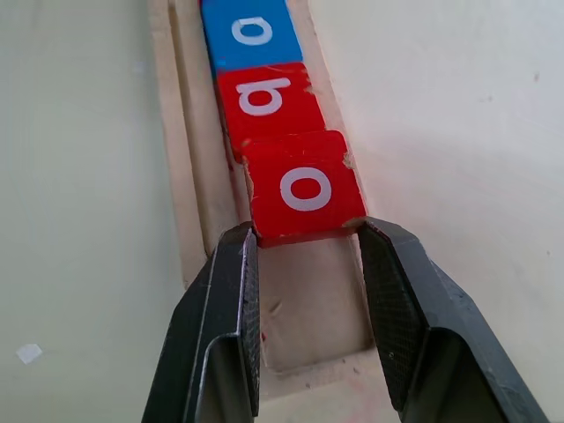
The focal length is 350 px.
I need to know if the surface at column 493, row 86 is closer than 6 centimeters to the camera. no
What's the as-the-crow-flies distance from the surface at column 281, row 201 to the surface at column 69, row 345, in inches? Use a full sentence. The Euclidean distance from the surface at column 281, row 201 to the surface at column 69, row 345 measures 2.8 inches.
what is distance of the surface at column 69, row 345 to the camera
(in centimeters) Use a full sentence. The z-distance from the camera to the surface at column 69, row 345 is 9.4 centimeters.
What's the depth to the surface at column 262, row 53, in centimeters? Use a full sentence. The surface at column 262, row 53 sits 11.9 centimeters from the camera.
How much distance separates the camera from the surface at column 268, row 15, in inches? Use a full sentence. Looking through the camera, the surface at column 268, row 15 is about 4.9 inches away.
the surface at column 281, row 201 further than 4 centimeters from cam yes
